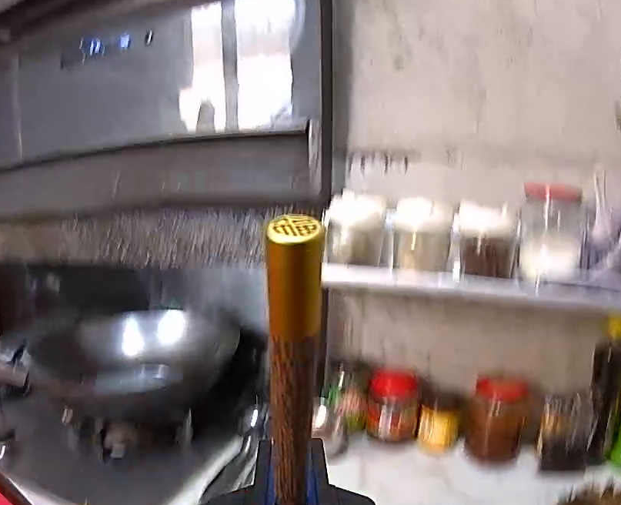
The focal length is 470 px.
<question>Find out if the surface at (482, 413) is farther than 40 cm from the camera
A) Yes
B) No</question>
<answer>A) Yes</answer>
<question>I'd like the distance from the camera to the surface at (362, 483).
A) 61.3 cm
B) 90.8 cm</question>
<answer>A) 61.3 cm</answer>
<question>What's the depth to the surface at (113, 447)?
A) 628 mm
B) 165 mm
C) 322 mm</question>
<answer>A) 628 mm</answer>
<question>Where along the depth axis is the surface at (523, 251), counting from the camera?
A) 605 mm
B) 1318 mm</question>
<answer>A) 605 mm</answer>
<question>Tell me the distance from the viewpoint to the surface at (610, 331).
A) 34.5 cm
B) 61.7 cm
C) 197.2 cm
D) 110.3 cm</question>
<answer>B) 61.7 cm</answer>
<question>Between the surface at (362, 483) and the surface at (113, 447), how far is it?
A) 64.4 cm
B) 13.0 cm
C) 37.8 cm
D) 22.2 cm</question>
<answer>C) 37.8 cm</answer>
